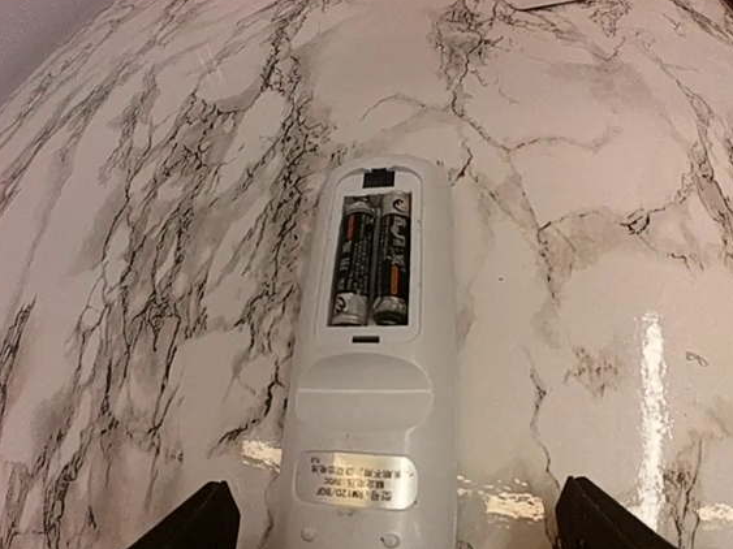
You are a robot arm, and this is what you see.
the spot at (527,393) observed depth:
0.113 m
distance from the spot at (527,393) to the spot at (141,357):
0.130 m
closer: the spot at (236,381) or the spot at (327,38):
the spot at (236,381)
